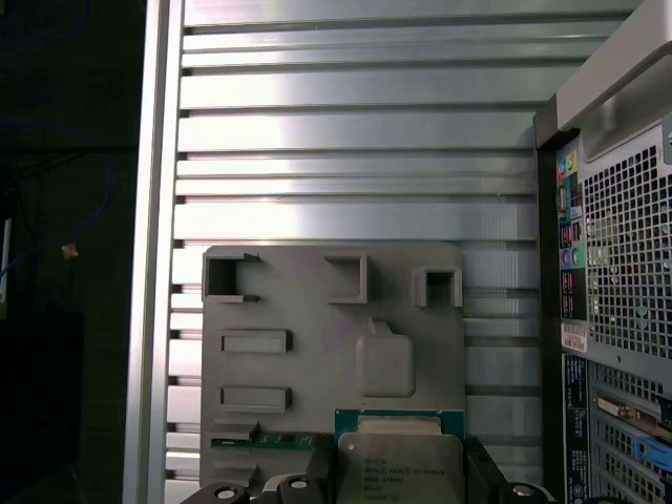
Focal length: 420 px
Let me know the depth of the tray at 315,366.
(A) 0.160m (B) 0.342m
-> B
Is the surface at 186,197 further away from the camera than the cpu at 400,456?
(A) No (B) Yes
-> B
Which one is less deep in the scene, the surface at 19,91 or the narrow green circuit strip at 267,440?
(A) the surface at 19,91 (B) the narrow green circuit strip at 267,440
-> B
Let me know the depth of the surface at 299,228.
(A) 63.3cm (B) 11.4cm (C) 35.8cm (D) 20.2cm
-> C
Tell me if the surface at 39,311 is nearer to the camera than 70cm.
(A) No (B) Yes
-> A
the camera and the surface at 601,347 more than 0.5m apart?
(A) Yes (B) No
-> B
